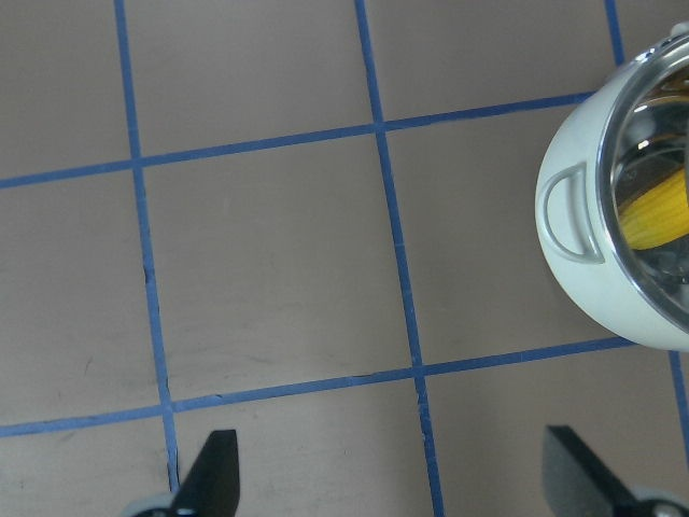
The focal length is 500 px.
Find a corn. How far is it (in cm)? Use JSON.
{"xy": [654, 220], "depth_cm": 40.3}
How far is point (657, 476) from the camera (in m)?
0.46
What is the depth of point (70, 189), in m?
0.48
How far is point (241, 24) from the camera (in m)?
0.49
